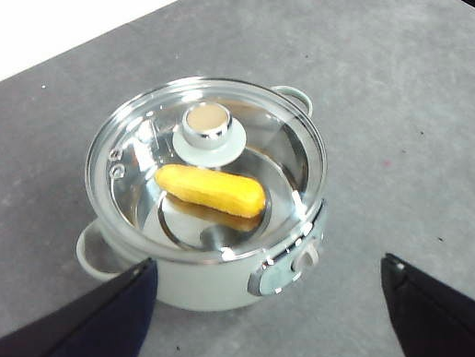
* **fingertip-to-yellow corn @ column 212, row 191 lateral offset:** left: 6.5cm
* **lateral correction for the pot @ column 208, row 278:** left: 5.5cm
* **fingertip-to-lid @ column 209, row 122 distance:** 26.7cm
* **Fingers up or down in cam image for the pot @ column 208, row 278:** down
